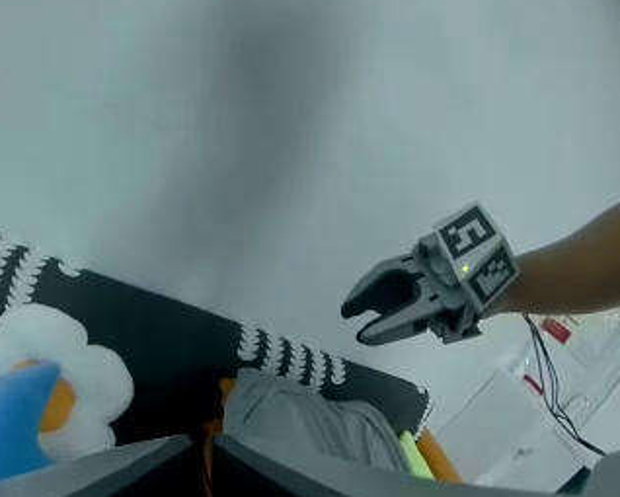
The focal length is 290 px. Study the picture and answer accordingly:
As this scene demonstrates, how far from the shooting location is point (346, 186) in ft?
2.03

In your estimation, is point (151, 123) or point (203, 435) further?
point (203, 435)

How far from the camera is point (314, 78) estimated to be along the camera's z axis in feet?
1.72

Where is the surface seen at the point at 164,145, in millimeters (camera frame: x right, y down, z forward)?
(-233, -185, 452)

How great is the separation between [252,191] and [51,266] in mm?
397

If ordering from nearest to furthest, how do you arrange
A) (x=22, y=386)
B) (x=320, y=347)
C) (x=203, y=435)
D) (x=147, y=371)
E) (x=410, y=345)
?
(x=22, y=386), (x=147, y=371), (x=203, y=435), (x=320, y=347), (x=410, y=345)

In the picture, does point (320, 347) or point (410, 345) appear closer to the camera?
point (320, 347)

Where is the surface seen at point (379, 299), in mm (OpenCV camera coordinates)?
(93, 65, 407)

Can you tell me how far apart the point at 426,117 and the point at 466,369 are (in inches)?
36.06

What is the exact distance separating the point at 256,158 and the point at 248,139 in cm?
3.7

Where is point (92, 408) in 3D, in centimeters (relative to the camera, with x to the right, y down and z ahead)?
(-35.2, 27.4, 35.8)

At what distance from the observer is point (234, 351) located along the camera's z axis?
0.57 m

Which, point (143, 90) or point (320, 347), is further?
point (320, 347)

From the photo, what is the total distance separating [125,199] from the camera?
0.45m

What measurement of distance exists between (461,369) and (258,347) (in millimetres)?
864

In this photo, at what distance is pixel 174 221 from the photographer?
1.634 feet

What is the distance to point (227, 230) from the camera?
1.796 ft

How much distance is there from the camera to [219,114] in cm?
47.5

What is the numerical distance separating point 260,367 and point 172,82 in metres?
0.57

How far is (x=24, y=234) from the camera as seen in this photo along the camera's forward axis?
0.38 metres

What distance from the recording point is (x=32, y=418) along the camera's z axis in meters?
0.23

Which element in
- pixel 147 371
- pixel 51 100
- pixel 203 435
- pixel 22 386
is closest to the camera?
pixel 22 386

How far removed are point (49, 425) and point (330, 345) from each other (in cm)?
65.3
